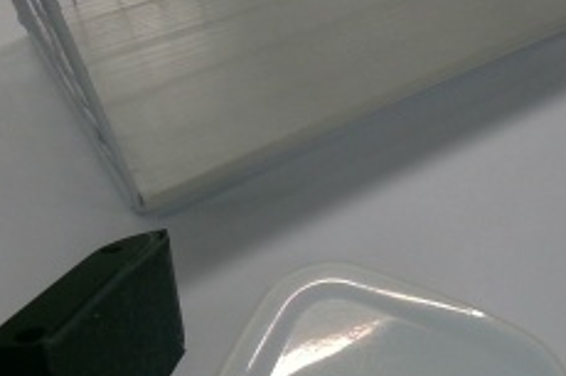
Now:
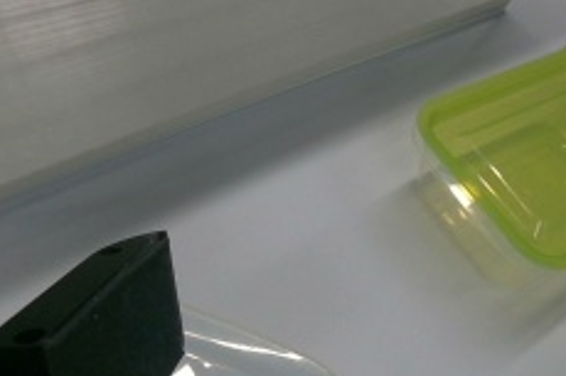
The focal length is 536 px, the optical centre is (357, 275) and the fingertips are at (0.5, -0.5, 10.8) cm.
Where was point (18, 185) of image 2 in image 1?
[211, 176]
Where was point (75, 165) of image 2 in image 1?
[255, 158]
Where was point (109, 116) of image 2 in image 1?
[280, 113]
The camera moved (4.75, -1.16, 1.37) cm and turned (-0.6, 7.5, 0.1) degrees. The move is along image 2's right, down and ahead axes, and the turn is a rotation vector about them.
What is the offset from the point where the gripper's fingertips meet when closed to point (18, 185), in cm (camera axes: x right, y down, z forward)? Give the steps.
In image 1: (211, 176)
Lens distortion: small
Without the rotation = (211, 176) rotated by (0.6, -7.5, -0.1) degrees = (132, 166)
Shift in x = 132 − 18 = 114 px
Pixels from centre = 132 − 357 = -225 px
Depth = (focal length × move right − pixels from centre × move ahead) ÷ shift = (536 × 4.75 − (-225) × 1.37) ÷ 114 = (2546 − (-308.25)) ÷ 114 = 2854.25 ÷ 114 = 25.0 cm
Right of the camera ≈ -15.9 cm
Down from the camera ≈ -4.3 cm
Offset = (right, down, depth) − fingertips = (-15.9, -4.3, 25.0) − (0.5, -0.5, 10.8) = (-16.4, -3.8, 14.2) cm
Between the fingers? no
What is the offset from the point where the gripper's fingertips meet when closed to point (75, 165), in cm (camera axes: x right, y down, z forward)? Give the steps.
In image 1: (255, 158)
Lens distortion: small
Without the rotation = (255, 158) rotated by (0.6, -7.5, -0.1) degrees = (179, 148)
Shift in x = 179 − 75 = 104 px
Pixels from centre = 179 − 357 = -178 px
Depth = (focal length × move right − pixels from centre × move ahead) ÷ shift = (536 × 4.75 − (-178) × 1.37) ÷ 104 = (2546 − (-243.86)) ÷ 104 = 2789.86 ÷ 104 = 26.8 cm
Right of the camera = (x − centre x) × depth ÷ focal length = (75 − 357) × 26.8 ÷ 536 = -14.1 cm
Down from the camera = (y − centre y) × depth ÷ focal length = (165 − 275) × 26.8 ÷ 536 = -5.5 cm
Offset = (right, down, depth) − fingertips = (-14.1, -5.5, 26.8) − (0.5, -0.5, 10.8) = (-14.6, -5.0, 16.0) cm
Between the fingers? no
